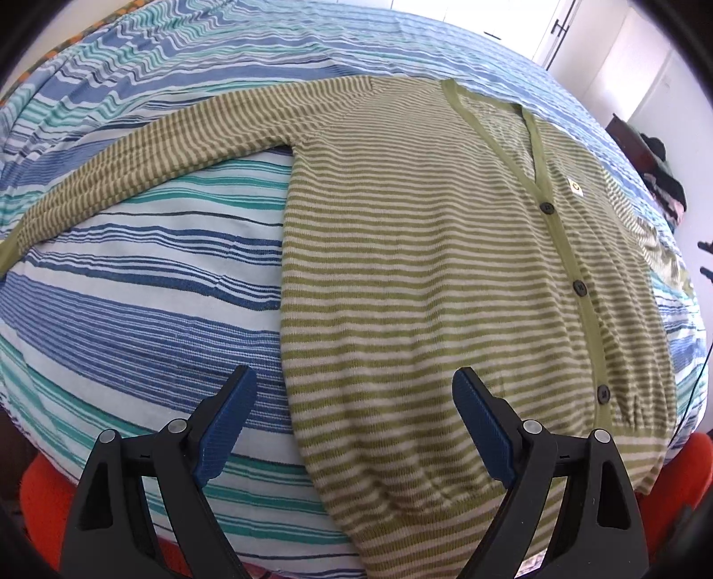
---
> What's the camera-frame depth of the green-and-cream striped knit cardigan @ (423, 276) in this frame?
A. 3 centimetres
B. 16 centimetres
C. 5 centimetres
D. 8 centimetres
B
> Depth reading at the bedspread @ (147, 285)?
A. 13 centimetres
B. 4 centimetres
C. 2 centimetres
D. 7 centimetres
A
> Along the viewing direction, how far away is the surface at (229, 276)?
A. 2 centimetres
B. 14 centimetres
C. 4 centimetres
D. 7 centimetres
B
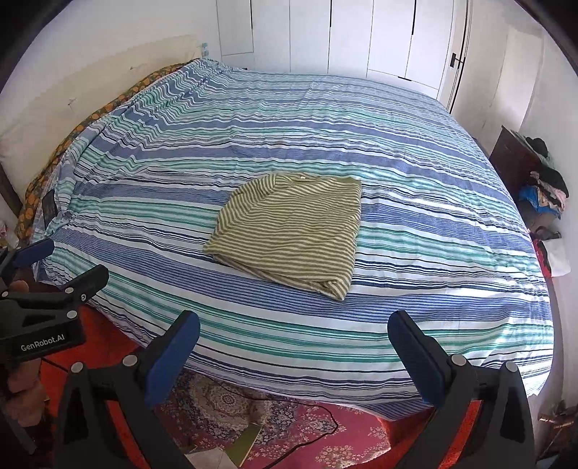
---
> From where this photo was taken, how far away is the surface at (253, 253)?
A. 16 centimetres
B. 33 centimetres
B
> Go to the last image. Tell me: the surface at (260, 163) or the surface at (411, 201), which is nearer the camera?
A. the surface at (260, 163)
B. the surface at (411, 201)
B
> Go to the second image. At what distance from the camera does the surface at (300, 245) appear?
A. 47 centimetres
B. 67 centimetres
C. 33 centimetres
C
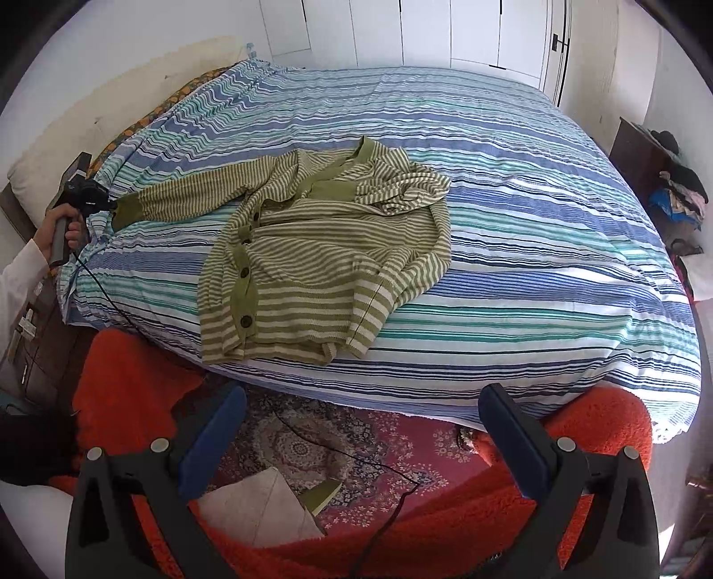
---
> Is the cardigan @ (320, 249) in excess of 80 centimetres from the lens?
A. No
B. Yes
A
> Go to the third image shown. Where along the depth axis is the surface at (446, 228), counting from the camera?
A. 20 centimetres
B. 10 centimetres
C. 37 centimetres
C
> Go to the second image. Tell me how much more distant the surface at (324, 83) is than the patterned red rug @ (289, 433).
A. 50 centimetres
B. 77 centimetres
A
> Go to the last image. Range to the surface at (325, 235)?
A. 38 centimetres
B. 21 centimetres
A
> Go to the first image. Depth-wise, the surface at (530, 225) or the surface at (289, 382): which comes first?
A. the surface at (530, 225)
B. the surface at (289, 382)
B
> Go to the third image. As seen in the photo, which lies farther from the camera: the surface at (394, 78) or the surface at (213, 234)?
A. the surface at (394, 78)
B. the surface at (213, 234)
A
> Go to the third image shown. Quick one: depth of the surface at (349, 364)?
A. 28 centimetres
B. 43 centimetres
A
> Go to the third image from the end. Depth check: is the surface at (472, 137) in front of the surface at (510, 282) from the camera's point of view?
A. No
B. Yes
A
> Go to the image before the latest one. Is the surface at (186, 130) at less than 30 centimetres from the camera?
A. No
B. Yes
A
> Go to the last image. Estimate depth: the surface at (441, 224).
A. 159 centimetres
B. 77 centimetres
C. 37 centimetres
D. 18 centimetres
C
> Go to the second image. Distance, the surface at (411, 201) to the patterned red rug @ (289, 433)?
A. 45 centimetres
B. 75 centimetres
B
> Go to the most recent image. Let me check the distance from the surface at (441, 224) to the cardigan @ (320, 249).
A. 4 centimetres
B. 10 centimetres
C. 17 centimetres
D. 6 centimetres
C
